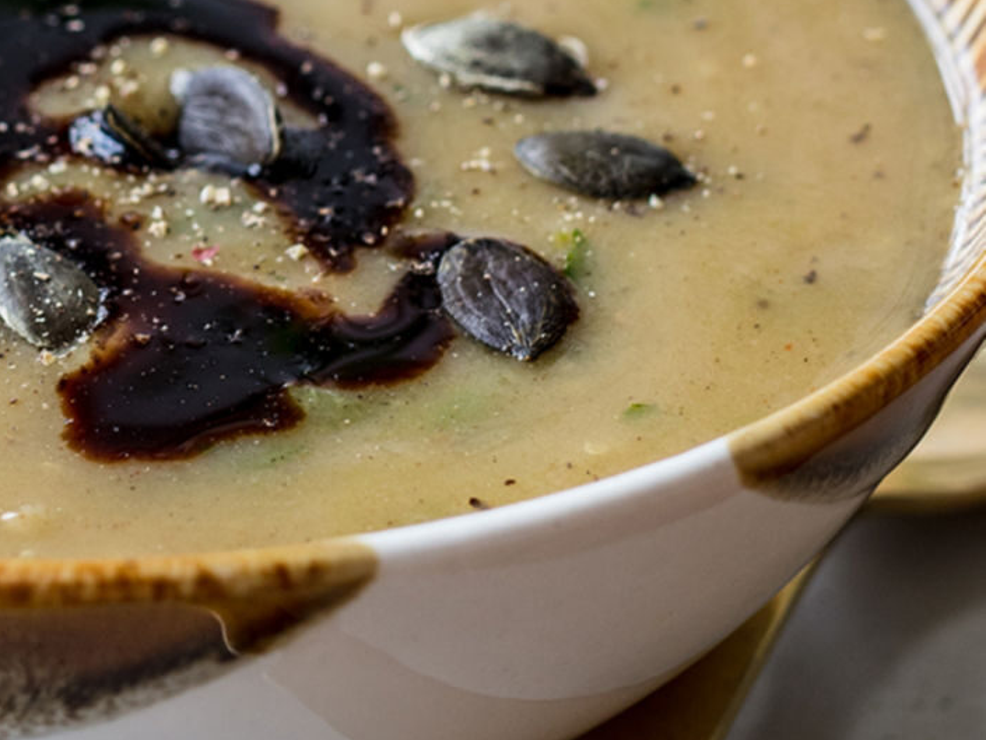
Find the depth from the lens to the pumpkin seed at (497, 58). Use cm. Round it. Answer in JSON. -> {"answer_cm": 30}
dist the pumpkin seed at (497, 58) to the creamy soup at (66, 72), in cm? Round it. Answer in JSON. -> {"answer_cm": 3}
